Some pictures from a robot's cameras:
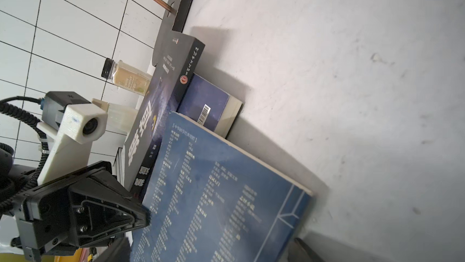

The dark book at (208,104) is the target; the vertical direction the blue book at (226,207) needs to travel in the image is up.
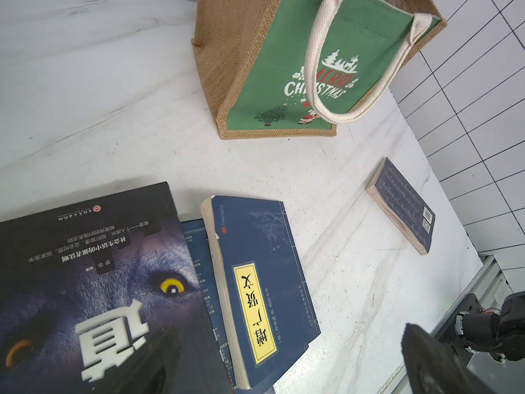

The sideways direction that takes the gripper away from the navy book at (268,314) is right.
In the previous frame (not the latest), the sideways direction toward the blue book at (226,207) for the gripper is right.
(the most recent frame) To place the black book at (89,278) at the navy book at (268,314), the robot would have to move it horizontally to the right in the image.
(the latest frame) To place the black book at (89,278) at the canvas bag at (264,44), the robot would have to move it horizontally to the right in the image.
